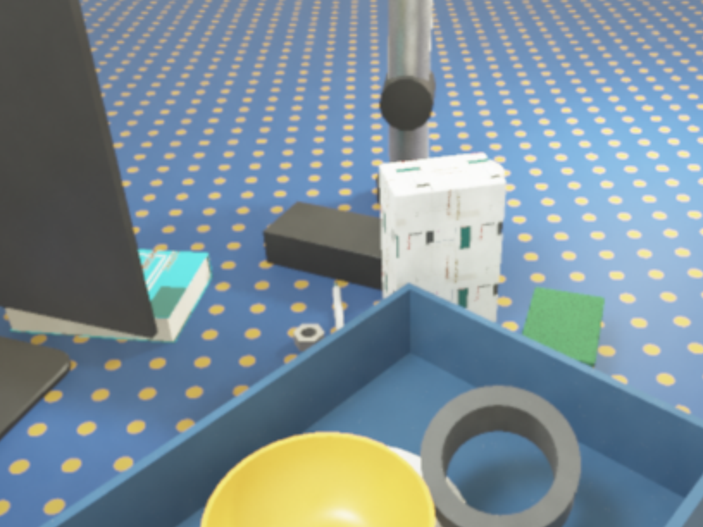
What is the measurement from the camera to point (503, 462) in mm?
609

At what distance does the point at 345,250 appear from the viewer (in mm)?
817

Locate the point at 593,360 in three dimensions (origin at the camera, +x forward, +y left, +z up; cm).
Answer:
(65.4, -20.5, -8.2)

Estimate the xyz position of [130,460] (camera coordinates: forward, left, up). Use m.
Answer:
(0.636, 0.179, -0.160)

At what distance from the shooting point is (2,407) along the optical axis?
0.68 metres

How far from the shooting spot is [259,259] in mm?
888

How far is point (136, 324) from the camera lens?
554mm

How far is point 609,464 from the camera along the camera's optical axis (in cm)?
60.2

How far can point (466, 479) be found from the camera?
0.60 metres

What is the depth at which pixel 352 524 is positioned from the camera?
0.54 m

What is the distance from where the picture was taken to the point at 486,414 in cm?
54.1
